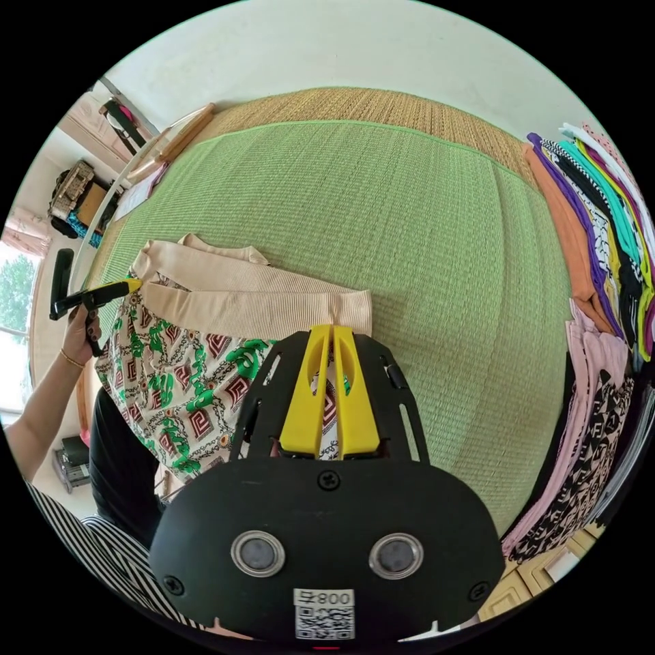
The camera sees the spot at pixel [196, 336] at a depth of 23.5 cm.
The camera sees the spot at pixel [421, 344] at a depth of 19.6 cm.
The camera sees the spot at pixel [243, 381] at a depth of 21.5 cm.
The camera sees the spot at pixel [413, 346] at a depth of 19.7 cm.
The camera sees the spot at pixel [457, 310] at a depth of 19.3 cm.
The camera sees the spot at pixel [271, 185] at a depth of 25.4 cm.
